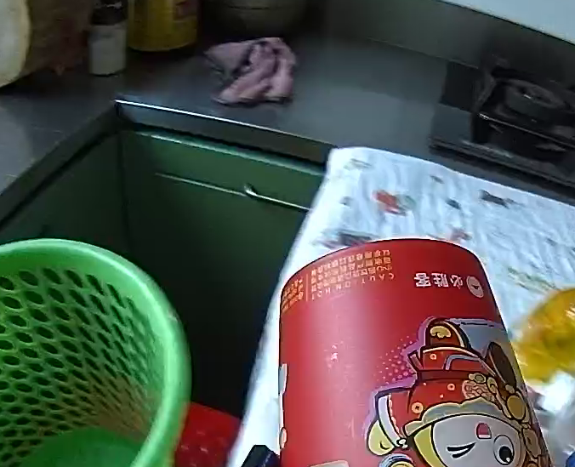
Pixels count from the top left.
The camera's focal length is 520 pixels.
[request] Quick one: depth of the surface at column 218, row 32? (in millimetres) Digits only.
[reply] 937
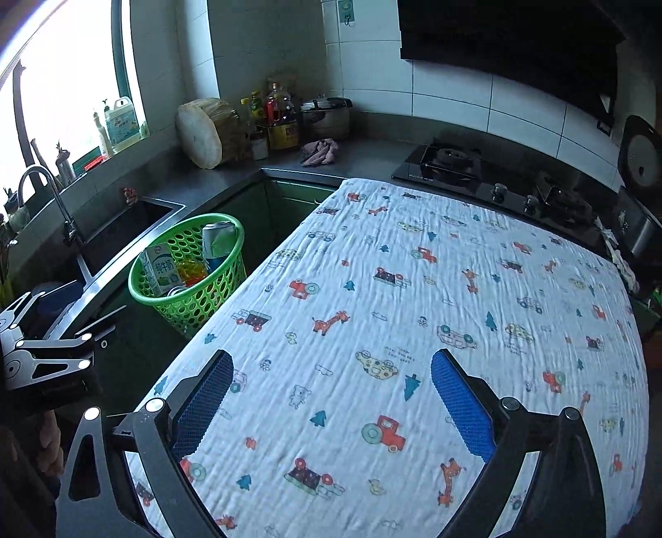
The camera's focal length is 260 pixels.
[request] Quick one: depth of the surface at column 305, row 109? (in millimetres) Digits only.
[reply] 864
